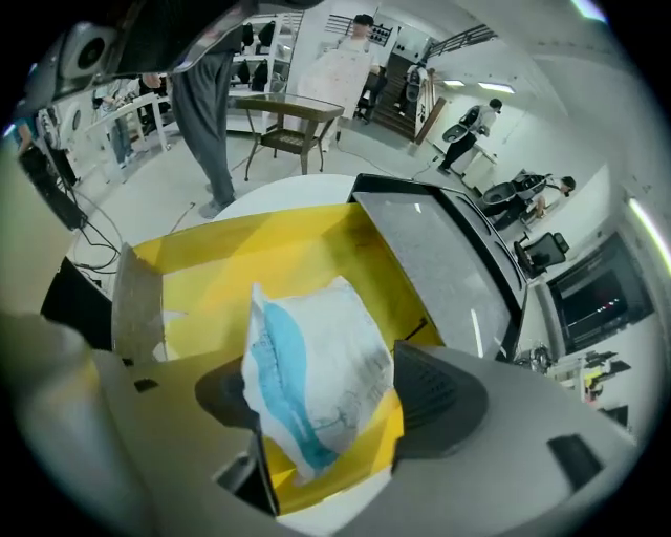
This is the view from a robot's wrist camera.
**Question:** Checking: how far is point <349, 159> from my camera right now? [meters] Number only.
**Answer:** 1.83

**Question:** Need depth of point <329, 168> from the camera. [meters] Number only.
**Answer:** 1.57

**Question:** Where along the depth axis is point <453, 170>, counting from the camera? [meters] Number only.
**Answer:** 2.65

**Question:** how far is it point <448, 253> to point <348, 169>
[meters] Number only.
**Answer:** 1.90

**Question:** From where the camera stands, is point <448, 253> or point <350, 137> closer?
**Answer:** point <448, 253>

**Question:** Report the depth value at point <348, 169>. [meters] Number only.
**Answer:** 1.68

